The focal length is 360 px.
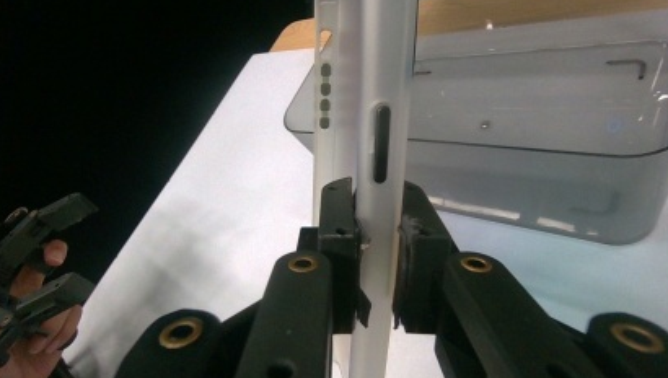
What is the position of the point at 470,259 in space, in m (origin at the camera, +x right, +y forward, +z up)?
(0.029, 0.074, -0.015)

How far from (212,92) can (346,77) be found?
2.012 ft

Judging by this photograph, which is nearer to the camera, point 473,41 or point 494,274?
point 494,274

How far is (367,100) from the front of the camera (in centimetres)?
7.3

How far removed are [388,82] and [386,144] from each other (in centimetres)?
1.3

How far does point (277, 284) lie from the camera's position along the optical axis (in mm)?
66

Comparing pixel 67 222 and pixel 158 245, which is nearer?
pixel 67 222

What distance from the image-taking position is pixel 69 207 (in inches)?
12.54

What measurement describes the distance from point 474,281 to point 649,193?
0.492 ft

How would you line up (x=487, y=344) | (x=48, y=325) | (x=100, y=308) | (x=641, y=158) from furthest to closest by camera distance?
(x=100, y=308) > (x=48, y=325) > (x=641, y=158) > (x=487, y=344)

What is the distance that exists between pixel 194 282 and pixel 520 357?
1.255 ft

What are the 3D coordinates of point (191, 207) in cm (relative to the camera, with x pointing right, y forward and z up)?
(-18.4, 45.6, -2.4)

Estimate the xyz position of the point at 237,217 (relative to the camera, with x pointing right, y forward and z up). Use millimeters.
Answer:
(-109, 398, -32)

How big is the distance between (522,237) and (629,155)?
10.6 centimetres

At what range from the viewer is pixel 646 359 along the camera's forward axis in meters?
0.05

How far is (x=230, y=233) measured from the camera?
390 mm

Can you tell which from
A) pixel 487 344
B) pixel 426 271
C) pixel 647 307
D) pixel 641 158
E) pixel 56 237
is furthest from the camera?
pixel 56 237

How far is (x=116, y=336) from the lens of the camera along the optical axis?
40.1cm

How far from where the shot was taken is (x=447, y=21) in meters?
0.39

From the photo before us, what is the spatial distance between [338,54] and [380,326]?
4.97 inches

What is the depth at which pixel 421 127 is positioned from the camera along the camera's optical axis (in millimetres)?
328

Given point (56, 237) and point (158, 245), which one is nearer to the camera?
point (56, 237)

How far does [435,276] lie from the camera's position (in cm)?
7.8
